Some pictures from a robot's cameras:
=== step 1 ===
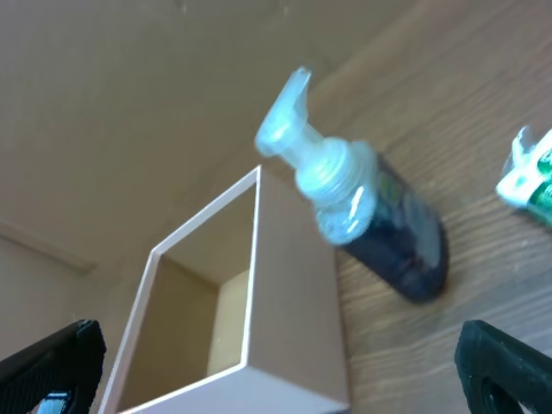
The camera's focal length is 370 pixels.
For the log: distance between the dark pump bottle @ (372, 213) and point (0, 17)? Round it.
Between the dark pump bottle @ (372, 213) and point (0, 17), the distance is 66 cm.
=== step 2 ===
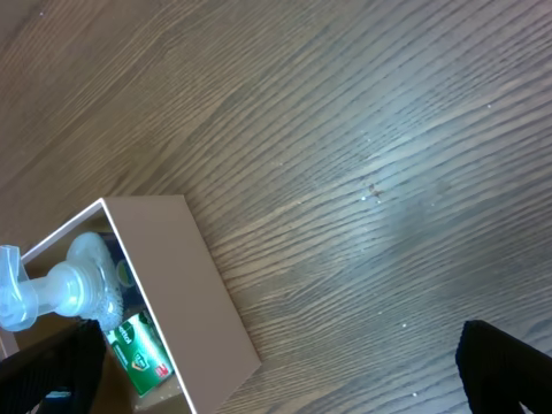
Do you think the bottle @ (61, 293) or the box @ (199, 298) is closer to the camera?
In the depth comparison of the bottle @ (61, 293) and the box @ (199, 298), the closer one is the bottle.
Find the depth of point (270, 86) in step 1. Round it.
By my estimate, point (270, 86) in step 1 is 64 cm from the camera.
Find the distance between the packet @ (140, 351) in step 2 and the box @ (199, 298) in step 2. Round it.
Measured in 3D, the distance from the packet @ (140, 351) in step 2 to the box @ (199, 298) in step 2 is 12 cm.
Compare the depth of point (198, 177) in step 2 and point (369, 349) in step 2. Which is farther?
Between point (198, 177) in step 2 and point (369, 349) in step 2, the greater distance from the camera belongs to point (198, 177) in step 2.
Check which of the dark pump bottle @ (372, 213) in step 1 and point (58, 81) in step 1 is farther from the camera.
Depth comparison of the dark pump bottle @ (372, 213) in step 1 and point (58, 81) in step 1: the farther is point (58, 81) in step 1.
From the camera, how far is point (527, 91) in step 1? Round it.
By my estimate, point (527, 91) in step 1 is 30 cm from the camera.
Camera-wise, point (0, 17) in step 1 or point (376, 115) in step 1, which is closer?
In the comparison between point (0, 17) in step 1 and point (376, 115) in step 1, the closer to the camera is point (376, 115) in step 1.
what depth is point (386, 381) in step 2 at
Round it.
Relative to the camera, point (386, 381) in step 2 sits at a depth of 31 cm.
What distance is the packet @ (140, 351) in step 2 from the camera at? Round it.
Looking through the camera, the packet @ (140, 351) in step 2 is about 39 cm away.
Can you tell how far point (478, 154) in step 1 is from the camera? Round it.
By my estimate, point (478, 154) in step 1 is 31 cm from the camera.
